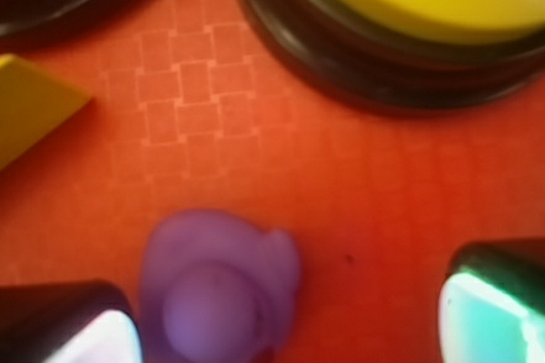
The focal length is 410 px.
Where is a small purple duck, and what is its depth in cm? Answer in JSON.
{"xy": [219, 277], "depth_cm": 6.8}
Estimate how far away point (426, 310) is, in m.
0.090
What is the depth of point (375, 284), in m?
0.090
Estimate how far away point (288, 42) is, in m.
0.083
